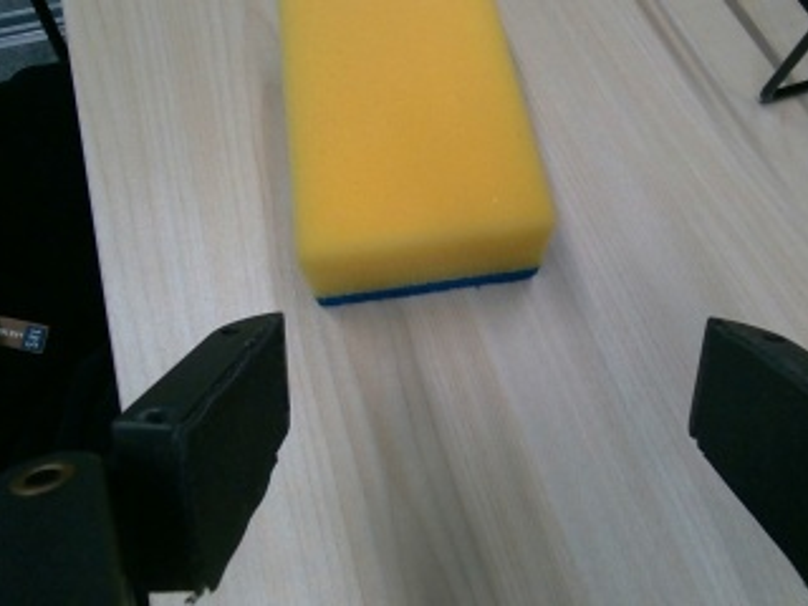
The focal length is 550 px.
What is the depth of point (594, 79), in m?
0.20
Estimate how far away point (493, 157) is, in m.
0.15
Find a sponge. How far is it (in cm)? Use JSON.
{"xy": [407, 140], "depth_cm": 15.3}
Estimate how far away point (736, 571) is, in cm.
14.3
